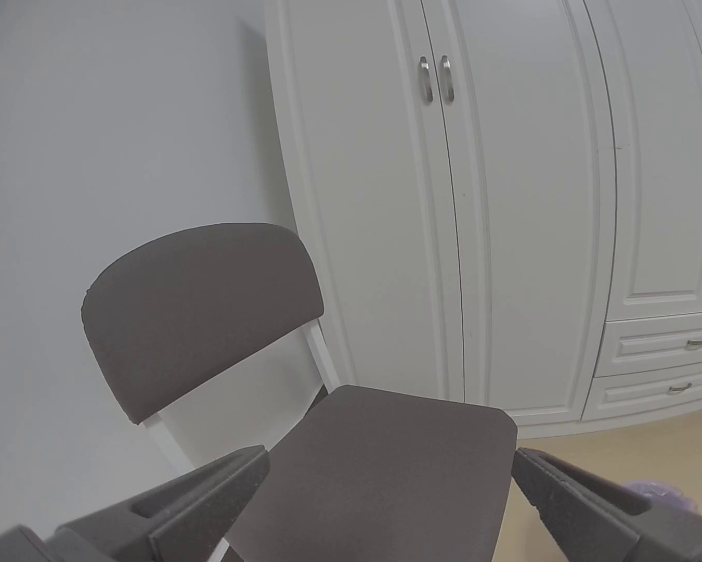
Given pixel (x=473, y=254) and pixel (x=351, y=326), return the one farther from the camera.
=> Pixel (x=351, y=326).
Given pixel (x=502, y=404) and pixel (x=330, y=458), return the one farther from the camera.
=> Pixel (x=502, y=404).
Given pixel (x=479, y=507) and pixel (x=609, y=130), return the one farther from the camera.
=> Pixel (x=609, y=130).
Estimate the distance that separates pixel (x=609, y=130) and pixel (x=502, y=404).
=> Roughly 31.4 inches.
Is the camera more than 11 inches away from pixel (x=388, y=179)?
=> Yes.
